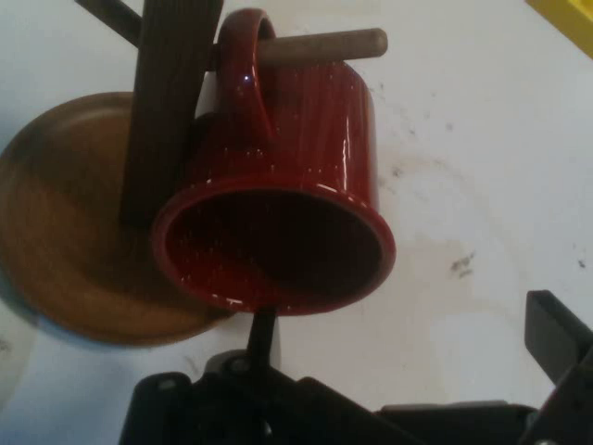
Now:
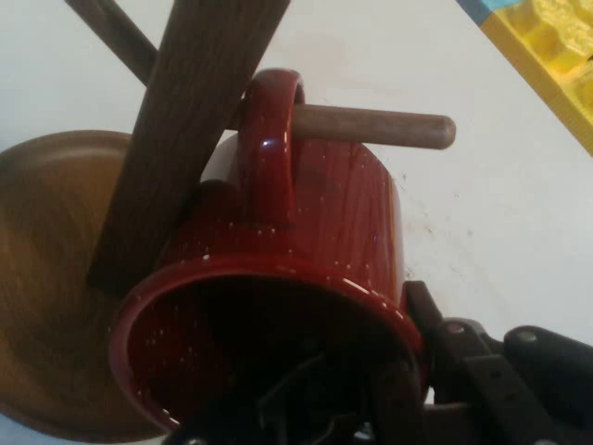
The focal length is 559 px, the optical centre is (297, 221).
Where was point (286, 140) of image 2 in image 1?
[254, 71]
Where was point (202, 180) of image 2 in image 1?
[196, 116]
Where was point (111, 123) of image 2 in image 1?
[111, 86]
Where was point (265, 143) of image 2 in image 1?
[238, 76]
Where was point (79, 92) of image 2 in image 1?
[77, 62]
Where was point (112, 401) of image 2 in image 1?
[159, 312]
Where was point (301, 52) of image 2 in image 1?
out of view
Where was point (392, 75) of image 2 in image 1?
out of view
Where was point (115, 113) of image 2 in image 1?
[116, 75]
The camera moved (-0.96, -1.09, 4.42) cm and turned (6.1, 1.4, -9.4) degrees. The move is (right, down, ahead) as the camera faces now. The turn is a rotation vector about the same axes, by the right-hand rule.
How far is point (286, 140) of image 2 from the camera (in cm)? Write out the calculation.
Match in image 1: (254, 71)
Lens distortion: small
Corrected for the turn = (254, 71) rotated by (-6.1, -1.4, 9.4) degrees = (261, 127)
Disparity in x = 261 - 286 = -25 px
Pixels from centre = 261 - 297 = -36 px
Depth = (focal length * move right - pixels from centre * move ahead) / disparity = (559 * (-0.96) - (-36) * 4.42) / (-25) = (-536.64 - (-159.12)) / (-25) = -377.52 / (-25) = 15.1 cm
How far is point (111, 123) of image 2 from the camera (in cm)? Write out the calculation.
Match in image 1: (111, 86)
Lens distortion: small
Corrected for the turn = (111, 86) rotated by (-6.1, -1.4, 9.4) degrees = (120, 118)
Disparity in x = 120 - 111 = 9 px, too small to triangulate
Estimated depth ~ 31.1 cm
